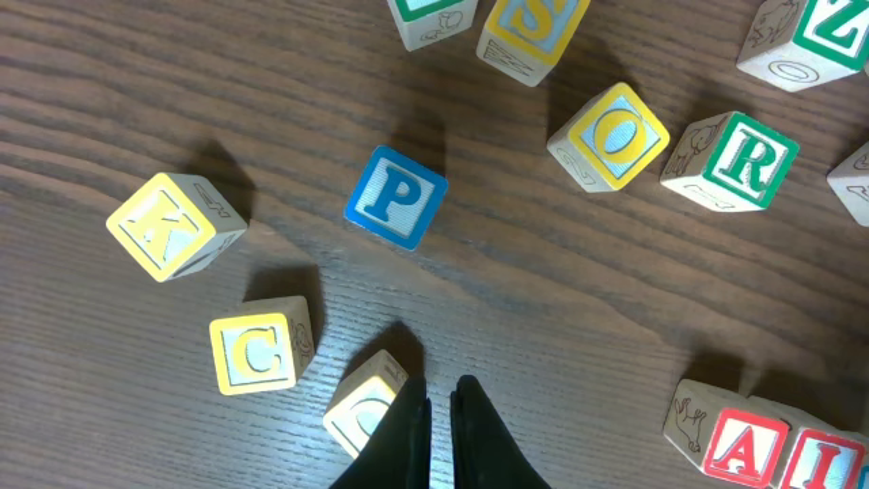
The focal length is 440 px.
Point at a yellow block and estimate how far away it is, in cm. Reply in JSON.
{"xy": [364, 405], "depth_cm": 17.0}
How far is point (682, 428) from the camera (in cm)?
19.4
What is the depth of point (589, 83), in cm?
19.1
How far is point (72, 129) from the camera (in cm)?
18.7
